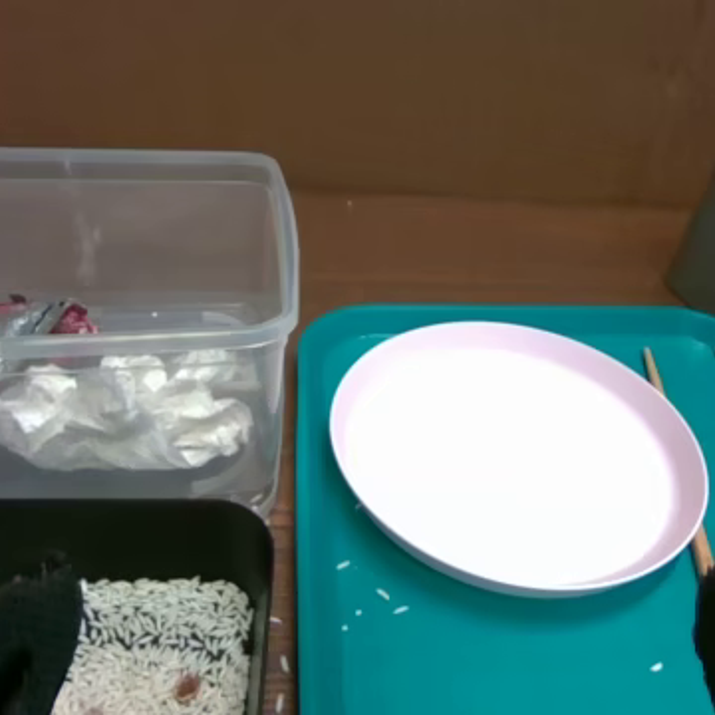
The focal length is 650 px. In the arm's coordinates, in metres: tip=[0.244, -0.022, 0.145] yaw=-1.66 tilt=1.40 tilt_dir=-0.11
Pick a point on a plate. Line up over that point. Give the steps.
Plate: pixel (519, 455)
Where the gripper would land: below the picture
Error right in the picture ≈ 0.082 m
Error up in the picture ≈ 0.183 m
Picture right, in the arm's axes = (cos(yaw), sin(yaw)) = (cos(-1.66), sin(-1.66)) = (-0.089, -0.996)
Picture up, in the arm's axes = (-sin(yaw), cos(yaw)) = (0.996, -0.089)
Move = error right × picture right + error up × picture up = 0.082 × (-0.089, -0.996) + 0.183 × (0.996, -0.089) = (0.175, -0.098) m
Goal = tip + move = (0.244, -0.022) + (0.175, -0.098) = (0.419, -0.120) m
Length of the move = √(0.175² + (-0.098)²) = 0.201 m
Lined up before moving (within 0.02 m)? 0.201 ≥ 0.02, so no
